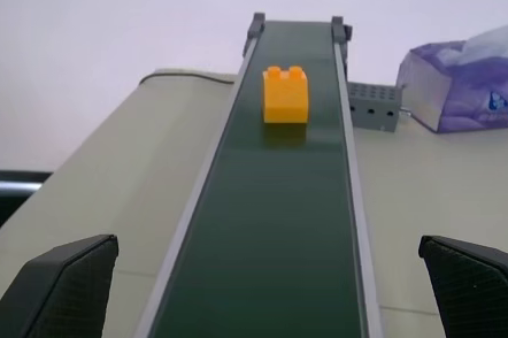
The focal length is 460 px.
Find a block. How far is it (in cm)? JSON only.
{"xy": [286, 86], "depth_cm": 30.1}
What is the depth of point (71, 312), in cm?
7.5
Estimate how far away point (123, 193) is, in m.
0.393
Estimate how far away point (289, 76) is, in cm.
30.0
